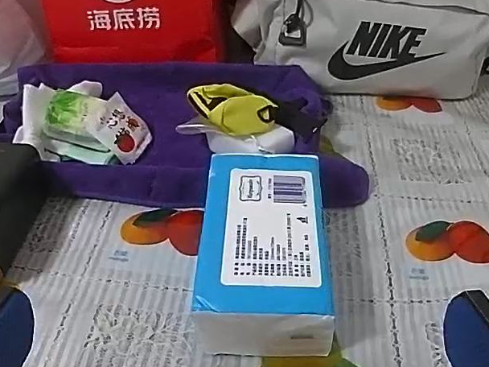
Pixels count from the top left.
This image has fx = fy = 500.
For a person standing where the camera is and facing the same way, which hand, right or left, is nearer to the purple towel @ x=169, y=175?
[A] right
[B] left
B
If the image were mirrored left to right before planning, on which side, left or right, would the purple towel @ x=169, y=175 appear?
[A] left
[B] right
B
